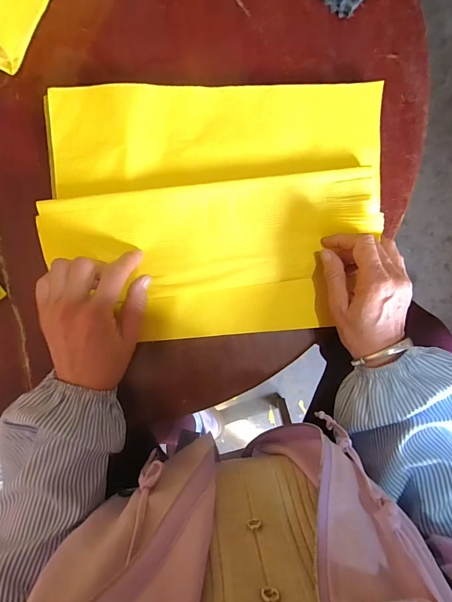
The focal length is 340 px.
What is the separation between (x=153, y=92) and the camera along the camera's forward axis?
0.353 metres

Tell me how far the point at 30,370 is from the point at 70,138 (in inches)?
9.95

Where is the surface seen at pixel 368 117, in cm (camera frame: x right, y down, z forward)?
(15.9, -20.4, 39.1)

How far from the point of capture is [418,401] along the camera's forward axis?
12.42 inches

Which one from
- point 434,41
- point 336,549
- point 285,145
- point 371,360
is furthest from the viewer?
point 434,41

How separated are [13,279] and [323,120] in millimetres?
383

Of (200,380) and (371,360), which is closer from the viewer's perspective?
(371,360)

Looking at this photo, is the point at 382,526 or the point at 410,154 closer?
the point at 382,526

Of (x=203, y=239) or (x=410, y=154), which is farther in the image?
(x=410, y=154)

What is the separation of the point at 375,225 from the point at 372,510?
27.2cm

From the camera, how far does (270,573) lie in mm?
208

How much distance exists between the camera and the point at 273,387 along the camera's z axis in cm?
93.6

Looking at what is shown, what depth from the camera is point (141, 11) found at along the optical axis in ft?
1.233

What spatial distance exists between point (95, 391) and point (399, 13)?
53.2 cm

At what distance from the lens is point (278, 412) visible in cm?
91.8

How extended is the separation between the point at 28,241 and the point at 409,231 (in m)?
0.997

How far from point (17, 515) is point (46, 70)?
441 mm

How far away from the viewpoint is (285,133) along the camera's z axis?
0.382 meters

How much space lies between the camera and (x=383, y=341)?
0.341m

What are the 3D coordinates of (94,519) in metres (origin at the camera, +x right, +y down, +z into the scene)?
(-0.114, 0.189, 0.289)

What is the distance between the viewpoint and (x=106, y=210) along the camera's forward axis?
0.351 m

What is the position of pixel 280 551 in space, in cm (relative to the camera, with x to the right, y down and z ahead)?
(3.6, 16.7, 22.4)

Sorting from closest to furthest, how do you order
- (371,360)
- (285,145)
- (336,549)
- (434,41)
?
1. (336,549)
2. (371,360)
3. (285,145)
4. (434,41)
